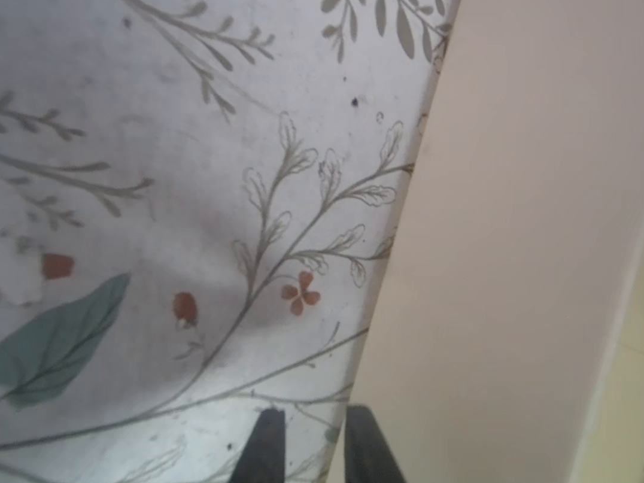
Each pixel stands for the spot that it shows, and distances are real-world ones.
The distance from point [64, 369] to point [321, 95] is 0.088 metres.
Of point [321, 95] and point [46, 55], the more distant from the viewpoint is point [321, 95].
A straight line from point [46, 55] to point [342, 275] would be 0.091 metres long.
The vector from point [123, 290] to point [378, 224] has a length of 0.075 metres.
